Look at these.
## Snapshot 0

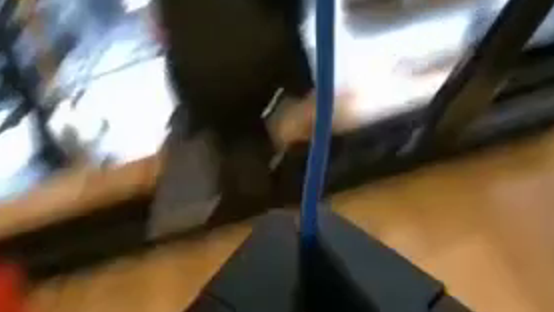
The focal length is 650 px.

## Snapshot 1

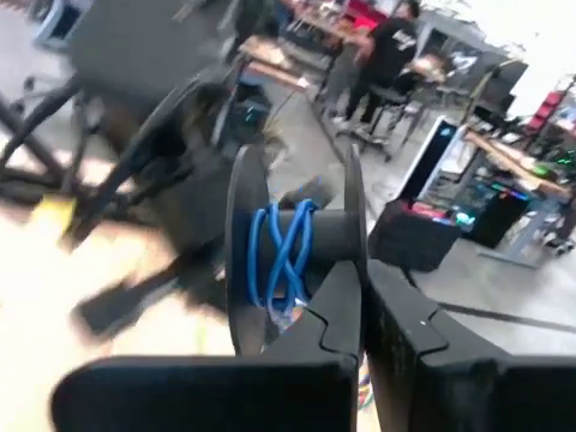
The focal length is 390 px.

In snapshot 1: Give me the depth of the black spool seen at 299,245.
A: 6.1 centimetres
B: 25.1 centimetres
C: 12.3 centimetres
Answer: C
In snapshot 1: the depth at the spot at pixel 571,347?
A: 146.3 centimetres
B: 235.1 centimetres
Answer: B
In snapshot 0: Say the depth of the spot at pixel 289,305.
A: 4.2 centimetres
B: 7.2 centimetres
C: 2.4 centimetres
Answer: B
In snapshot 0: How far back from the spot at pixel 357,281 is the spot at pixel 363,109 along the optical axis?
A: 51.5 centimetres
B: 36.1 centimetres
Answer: A
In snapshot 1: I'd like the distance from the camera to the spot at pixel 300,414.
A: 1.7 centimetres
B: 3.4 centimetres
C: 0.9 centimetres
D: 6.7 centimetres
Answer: B
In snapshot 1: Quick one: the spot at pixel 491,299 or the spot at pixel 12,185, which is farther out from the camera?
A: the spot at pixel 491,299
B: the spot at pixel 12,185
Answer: A
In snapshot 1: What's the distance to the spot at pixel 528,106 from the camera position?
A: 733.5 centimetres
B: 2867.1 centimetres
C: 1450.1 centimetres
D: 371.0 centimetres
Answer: D
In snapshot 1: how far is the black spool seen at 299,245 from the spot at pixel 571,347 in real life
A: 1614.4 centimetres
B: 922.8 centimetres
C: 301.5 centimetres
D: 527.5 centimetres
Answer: C
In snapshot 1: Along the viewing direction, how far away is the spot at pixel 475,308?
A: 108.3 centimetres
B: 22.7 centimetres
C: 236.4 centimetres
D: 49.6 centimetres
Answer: C
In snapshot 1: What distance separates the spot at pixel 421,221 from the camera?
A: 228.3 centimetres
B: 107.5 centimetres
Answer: A
